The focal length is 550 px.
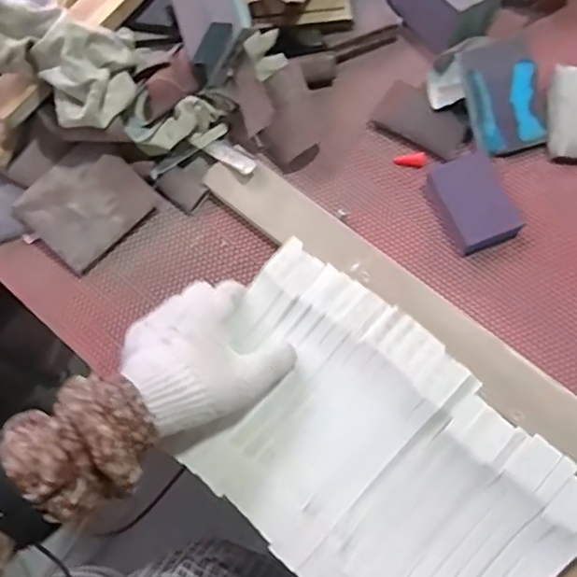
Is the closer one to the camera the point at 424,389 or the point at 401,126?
the point at 424,389

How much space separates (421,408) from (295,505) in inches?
4.67

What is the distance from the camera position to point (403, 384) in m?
0.42

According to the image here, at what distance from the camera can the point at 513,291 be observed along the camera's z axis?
1.975ft

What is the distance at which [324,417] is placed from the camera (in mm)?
430

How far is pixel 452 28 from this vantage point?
639mm

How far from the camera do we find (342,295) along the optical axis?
44.4cm

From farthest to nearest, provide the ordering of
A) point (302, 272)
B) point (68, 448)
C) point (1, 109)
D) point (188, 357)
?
point (1, 109)
point (302, 272)
point (188, 357)
point (68, 448)

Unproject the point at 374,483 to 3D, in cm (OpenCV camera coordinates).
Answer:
(6.5, 14.7, 41.7)

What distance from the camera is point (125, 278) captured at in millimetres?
624

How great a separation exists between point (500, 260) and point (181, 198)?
1.196 feet

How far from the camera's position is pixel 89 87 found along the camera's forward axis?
0.55m

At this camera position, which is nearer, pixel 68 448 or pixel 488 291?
pixel 68 448

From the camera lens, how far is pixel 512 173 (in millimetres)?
630

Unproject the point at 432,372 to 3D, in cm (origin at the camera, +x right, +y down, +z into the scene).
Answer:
(10.8, 6.3, 41.6)

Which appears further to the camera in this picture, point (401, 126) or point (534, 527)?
point (401, 126)

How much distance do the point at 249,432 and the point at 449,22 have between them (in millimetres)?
514

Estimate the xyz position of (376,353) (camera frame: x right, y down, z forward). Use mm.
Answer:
(68, 50, 430)

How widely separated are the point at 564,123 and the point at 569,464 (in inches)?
15.70

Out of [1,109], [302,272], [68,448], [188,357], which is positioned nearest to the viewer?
[68,448]

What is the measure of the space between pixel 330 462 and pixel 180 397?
128 mm

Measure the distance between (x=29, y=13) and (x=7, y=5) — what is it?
0.02 metres

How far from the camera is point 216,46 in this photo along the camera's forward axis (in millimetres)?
615
